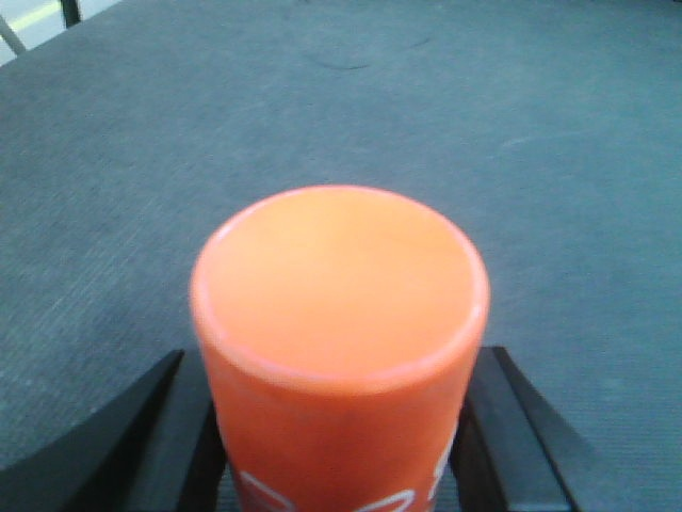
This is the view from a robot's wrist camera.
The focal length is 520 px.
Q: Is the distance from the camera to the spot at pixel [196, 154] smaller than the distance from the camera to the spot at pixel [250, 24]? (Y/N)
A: Y.
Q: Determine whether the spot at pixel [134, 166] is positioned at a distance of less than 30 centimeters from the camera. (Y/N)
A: Y.
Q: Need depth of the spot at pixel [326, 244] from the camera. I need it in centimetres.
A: 8.2 centimeters.
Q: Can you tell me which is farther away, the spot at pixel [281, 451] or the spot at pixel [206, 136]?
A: The spot at pixel [206, 136].
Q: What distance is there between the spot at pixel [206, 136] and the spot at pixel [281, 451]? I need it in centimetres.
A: 18.5 centimeters.
